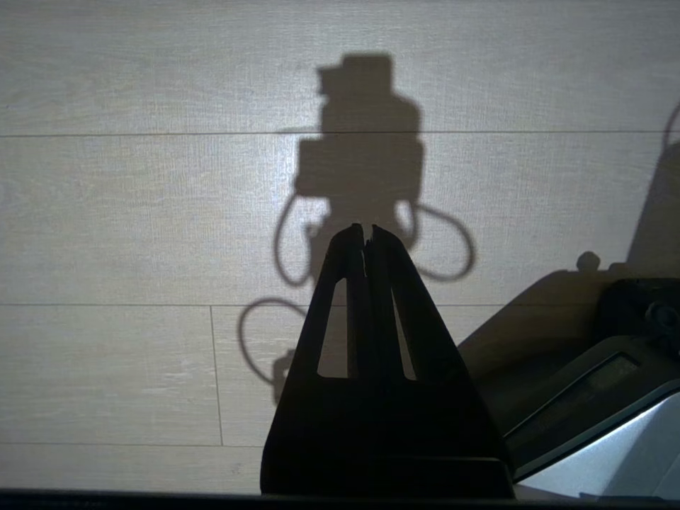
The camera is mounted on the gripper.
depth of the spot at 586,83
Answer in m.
Looks like 0.488m.
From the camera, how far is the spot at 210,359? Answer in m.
Maybe 0.563m.
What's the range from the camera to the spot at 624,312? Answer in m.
0.474m.
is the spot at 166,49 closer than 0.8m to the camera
yes
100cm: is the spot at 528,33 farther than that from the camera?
no
